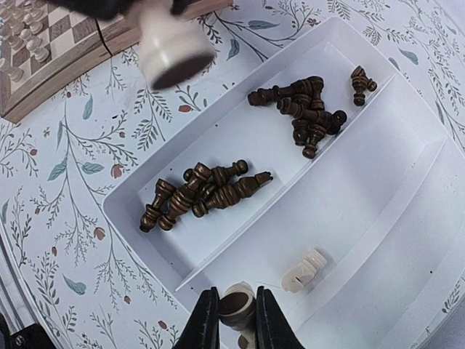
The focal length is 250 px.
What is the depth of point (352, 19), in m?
0.233
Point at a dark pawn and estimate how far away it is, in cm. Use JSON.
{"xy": [165, 190], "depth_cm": 17.8}
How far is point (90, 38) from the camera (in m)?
0.193
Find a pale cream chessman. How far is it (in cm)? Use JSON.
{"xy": [41, 52], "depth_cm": 18.2}
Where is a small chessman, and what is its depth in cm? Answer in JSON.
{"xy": [207, 190], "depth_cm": 17.8}
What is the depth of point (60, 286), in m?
0.177
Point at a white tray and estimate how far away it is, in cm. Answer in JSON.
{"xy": [376, 203], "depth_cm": 19.4}
